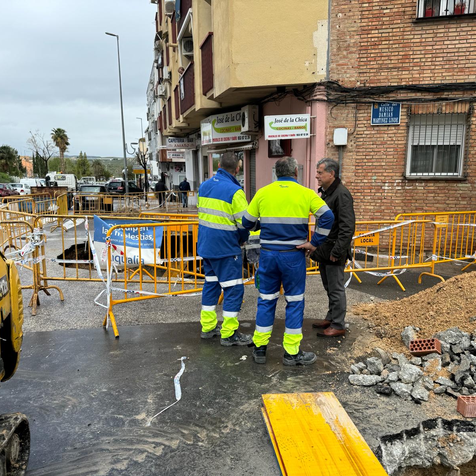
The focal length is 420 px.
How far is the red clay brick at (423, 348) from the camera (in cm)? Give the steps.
Opposite edges: (408, 348), (441, 346)
True size ≈ 33.3 cm
Size in pixels = sqrt((441 - 408)^2 + (348 - 346)^2) = 33 px
Depth = focal length * true size / size in pixels = 420 * 33.3 / 33 = 423.8 cm
